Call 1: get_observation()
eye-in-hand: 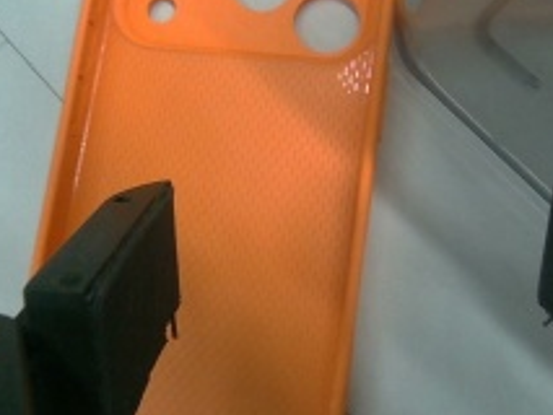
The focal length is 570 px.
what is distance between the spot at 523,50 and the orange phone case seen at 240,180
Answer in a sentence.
As the crow flies, the spot at 523,50 to the orange phone case seen at 240,180 is 7.7 cm.

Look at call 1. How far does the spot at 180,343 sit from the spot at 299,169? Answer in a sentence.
The segment joining the spot at 299,169 and the spot at 180,343 has a length of 5.0 cm.

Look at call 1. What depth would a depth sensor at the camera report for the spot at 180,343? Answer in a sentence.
Looking through the camera, the spot at 180,343 is about 13.6 cm away.

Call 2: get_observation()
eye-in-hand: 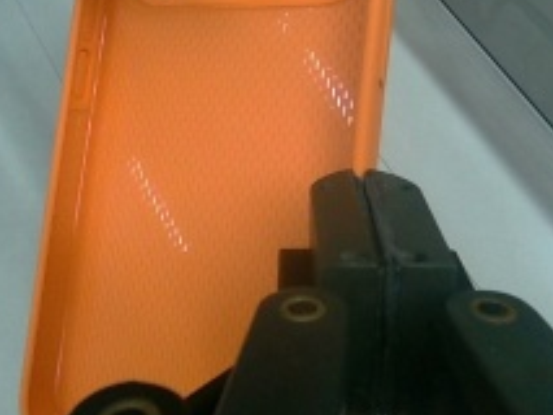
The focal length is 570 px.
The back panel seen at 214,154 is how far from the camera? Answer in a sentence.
As far as I can tell, the back panel seen at 214,154 is 11.8 cm from the camera.

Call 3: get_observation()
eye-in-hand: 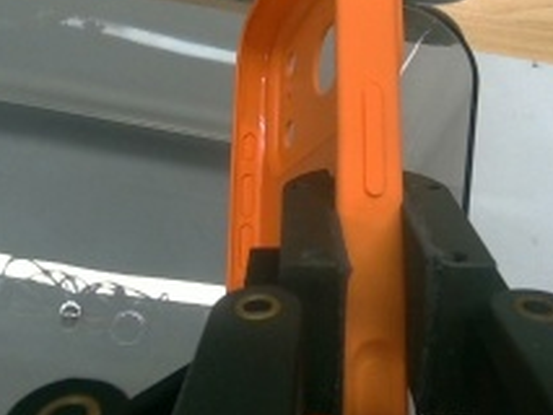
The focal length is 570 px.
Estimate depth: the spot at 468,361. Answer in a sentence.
The camera sees the spot at 468,361 at a depth of 7.5 cm.

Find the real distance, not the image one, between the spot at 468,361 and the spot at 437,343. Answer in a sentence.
The vector from the spot at 468,361 to the spot at 437,343 has a length of 0.5 cm.

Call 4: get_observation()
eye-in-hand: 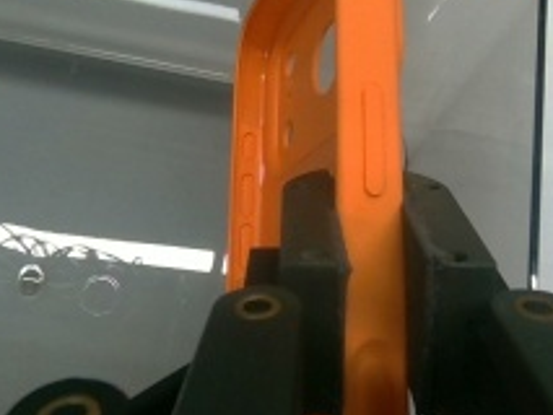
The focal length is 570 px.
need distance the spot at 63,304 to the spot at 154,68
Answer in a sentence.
The vector from the spot at 63,304 to the spot at 154,68 has a length of 8.8 cm.

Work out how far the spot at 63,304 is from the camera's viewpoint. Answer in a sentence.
The distance between the camera and the spot at 63,304 comes out to 18.1 cm.

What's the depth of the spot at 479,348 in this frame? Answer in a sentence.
The spot at 479,348 is at a depth of 7.3 cm.

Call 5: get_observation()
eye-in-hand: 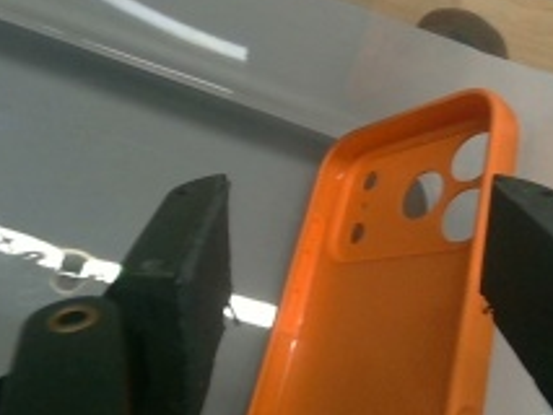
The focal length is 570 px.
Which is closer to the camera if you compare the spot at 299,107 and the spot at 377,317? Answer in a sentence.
Comparing the spot at 299,107 with the spot at 377,317, the nearer to the camera is the spot at 377,317.

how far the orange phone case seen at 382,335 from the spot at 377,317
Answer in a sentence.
The Euclidean distance from the orange phone case seen at 382,335 to the spot at 377,317 measures 0.6 cm.

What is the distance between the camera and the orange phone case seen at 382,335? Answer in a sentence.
In this image, the depth of the orange phone case seen at 382,335 is roughly 15.7 cm.

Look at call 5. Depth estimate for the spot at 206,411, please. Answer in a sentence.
The camera sees the spot at 206,411 at a depth of 18.0 cm.

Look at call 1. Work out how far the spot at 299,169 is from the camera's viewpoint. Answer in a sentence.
The spot at 299,169 has a depth from the camera of 13.8 cm.

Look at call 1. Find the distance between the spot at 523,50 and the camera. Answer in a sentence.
The spot at 523,50 is at a depth of 13.4 cm.

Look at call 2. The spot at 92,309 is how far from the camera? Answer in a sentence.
The camera is separated from the spot at 92,309 by 12.8 cm.

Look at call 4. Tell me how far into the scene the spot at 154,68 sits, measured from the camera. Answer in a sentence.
The distance between the camera and the spot at 154,68 comes out to 20.7 cm.

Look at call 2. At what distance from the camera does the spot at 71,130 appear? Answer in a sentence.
The spot at 71,130 is at a depth of 12.7 cm.

